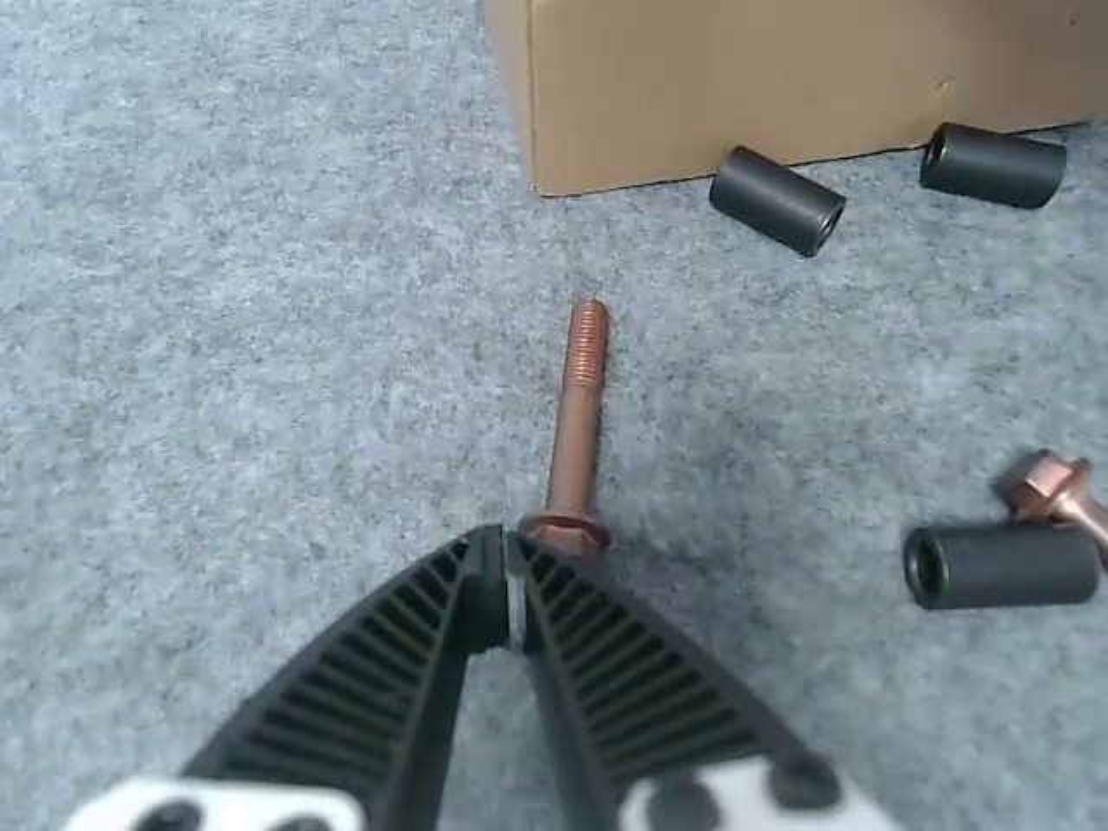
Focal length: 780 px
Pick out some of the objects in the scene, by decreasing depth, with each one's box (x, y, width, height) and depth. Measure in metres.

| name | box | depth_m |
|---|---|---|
| black cylindrical tube | [921, 123, 145, 86] | 0.227 |
| black cylindrical tube | [710, 147, 137, 111] | 0.219 |
| brown cardboard box | [486, 0, 622, 196] | 0.201 |
| copper bolt | [1001, 450, 107, 111] | 0.176 |
| copper bolt | [519, 300, 90, 256] | 0.169 |
| black cylindrical tube | [904, 525, 197, 84] | 0.165 |

